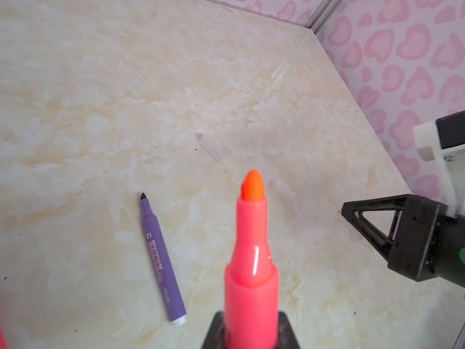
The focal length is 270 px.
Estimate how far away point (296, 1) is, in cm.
68.8
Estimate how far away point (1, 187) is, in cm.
22.8
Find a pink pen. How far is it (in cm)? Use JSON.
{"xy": [251, 250], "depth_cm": 6.8}
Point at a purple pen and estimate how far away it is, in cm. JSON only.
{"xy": [162, 258], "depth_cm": 25.8}
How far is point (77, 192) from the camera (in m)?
0.257
